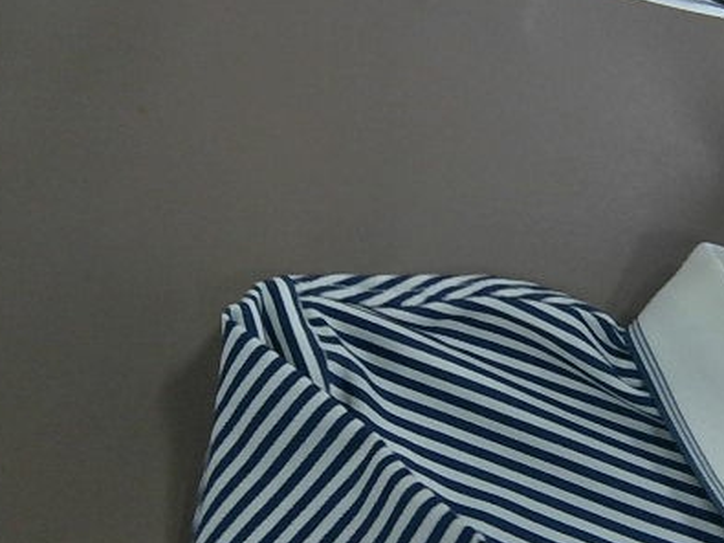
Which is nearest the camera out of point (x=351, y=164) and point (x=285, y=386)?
point (x=285, y=386)

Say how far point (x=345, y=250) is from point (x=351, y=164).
1.3 in

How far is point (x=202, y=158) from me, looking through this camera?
11.3 in

